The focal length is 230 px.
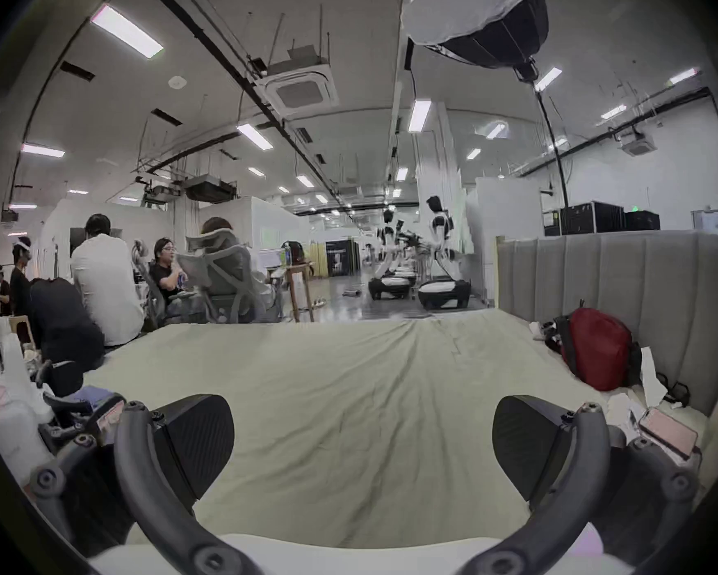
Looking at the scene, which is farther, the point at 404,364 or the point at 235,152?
the point at 235,152

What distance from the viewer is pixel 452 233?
122.26 inches

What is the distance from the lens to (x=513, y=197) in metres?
2.585

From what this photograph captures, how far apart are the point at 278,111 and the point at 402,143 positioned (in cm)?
426.9

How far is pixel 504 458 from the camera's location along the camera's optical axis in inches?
2.76

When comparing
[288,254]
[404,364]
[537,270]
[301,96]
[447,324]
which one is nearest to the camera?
[404,364]

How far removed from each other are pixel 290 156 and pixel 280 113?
3.683 meters

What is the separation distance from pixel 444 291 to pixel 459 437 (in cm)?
268.6

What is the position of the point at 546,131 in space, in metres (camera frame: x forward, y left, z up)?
(4.505, -5.753, 4.755)

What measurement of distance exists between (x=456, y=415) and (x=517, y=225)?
3.187 m

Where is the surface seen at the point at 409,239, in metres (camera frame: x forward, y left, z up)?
(2.964, -0.665, 0.622)

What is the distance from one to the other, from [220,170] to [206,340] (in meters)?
7.403

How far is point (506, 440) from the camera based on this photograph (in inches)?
2.93

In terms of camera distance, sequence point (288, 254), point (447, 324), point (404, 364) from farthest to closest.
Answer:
point (288, 254)
point (447, 324)
point (404, 364)

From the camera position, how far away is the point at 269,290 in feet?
4.839

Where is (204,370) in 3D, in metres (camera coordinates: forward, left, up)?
(0.621, 0.499, -0.269)

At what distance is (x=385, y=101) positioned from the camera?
181.51 inches

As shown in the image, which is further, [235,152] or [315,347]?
[235,152]

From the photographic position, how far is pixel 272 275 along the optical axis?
5.057 feet

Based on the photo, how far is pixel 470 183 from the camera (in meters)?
5.890

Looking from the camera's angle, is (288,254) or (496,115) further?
(496,115)

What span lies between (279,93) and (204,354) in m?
3.468

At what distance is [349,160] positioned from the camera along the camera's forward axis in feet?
22.509
